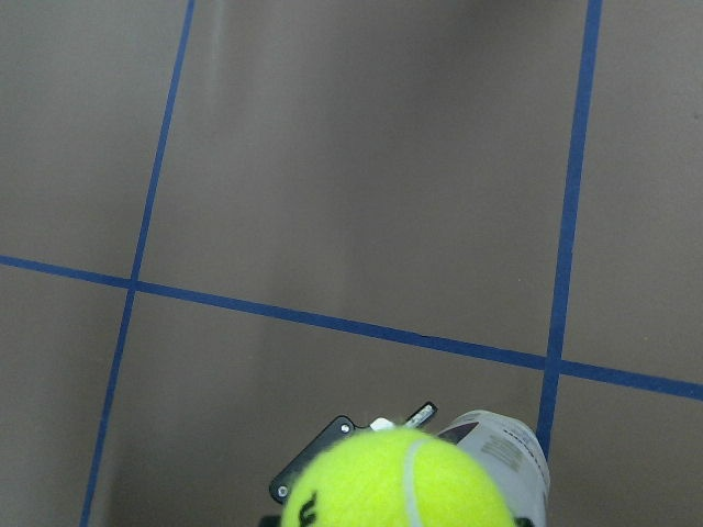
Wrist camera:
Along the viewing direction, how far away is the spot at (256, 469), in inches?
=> 17.2
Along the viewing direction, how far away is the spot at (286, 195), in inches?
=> 18.3
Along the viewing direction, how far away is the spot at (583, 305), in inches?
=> 14.2
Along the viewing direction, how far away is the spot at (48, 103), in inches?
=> 23.8
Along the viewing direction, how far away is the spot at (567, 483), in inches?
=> 13.7
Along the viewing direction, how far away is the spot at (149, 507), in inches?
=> 18.6
